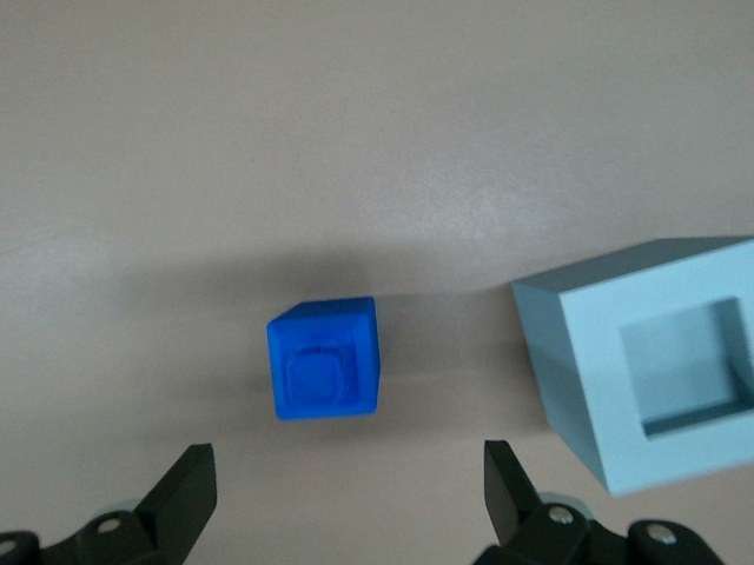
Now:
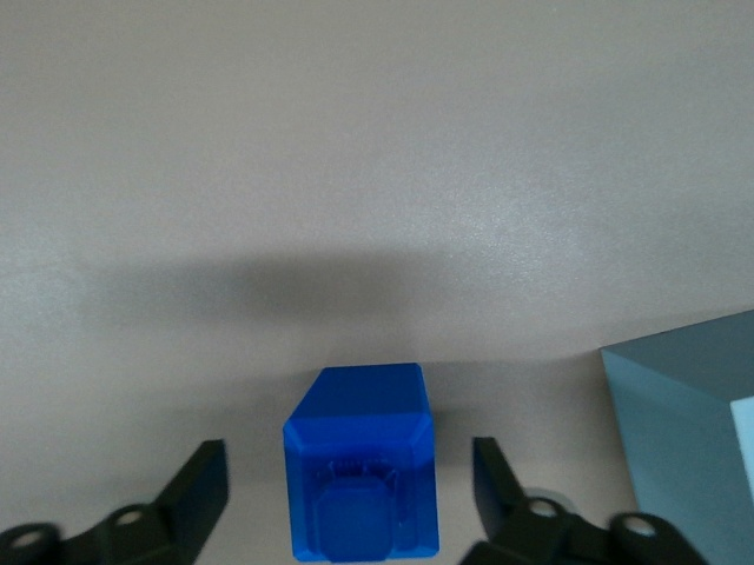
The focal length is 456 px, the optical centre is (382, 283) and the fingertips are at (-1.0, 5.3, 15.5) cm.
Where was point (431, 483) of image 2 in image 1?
[373, 366]
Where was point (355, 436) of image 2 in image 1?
[315, 330]
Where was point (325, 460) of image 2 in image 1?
[295, 345]
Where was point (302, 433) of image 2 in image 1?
[278, 329]
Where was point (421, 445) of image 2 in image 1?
[359, 333]
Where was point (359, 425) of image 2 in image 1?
[318, 324]
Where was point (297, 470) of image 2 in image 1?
[277, 353]
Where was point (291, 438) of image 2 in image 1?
[272, 332]
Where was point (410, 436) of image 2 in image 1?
[353, 328]
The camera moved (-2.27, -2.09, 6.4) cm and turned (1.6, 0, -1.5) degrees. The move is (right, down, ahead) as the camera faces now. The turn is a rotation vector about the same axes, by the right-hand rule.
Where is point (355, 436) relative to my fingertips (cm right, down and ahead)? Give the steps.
Match in image 1: (315, 330)
Lens distortion: small
With the camera's turn undone = (315, 330) rotated by (-1.6, 0, 1.5) degrees = (313, 341)
Disparity in y = 341 - 436 = -95 px
Pixels from centre = 341 - 283 = 58 px
Depth = (focal length * move down - pixels from centre * move ahead) / disparity = (456 * (-2.09) - 58 * 6.4) / (-95) = (-953.04 - 371.2) / (-95) = -1324.24 / (-95) = 13.9 cm
Right of the camera = (x - centre x) * depth / focal length = (355 - 382) * 13.9 / 456 = -0.8 cm
Down from the camera = (y - centre y) * depth / focal length = (436 - 283) * 13.9 / 456 = 4.7 cm
Offset = (right, down, depth) - fingertips = (-0.8, 4.7, 13.9) - (-1.0, 5.3, 15.5) = (0.2, -0.6, -1.6) cm
Is that point where the fingertips would close? yes
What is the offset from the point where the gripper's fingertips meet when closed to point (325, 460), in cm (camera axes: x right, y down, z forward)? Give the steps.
Match in image 1: (295, 345)
Lens distortion: small
With the camera's turn undone = (295, 345) rotated by (-1.6, 0, 1.5) degrees = (293, 356)
Disparity in y = 356 - 460 = -104 px
Pixels from centre = 356 - 283 = 73 px
Depth = (focal length * move down - pixels from centre * move ahead) / disparity = (456 * (-2.09) - 73 * 6.4) / (-104) = (-953.04 - 467.2) / (-104) = -1420.24 / (-104) = 13.7 cm
Right of the camera = (x - centre x) * depth / focal length = (325 - 382) * 13.7 / 456 = -1.7 cm
Down from the camera = (y - centre y) * depth / focal length = (460 - 283) * 13.7 / 456 = 5.3 cm
Offset = (right, down, depth) - fingertips = (-1.7, 5.3, 13.7) - (-1.0, 5.3, 15.5) = (-0.7, 0.0, -1.8) cm
Is that point where the fingertips would close? yes
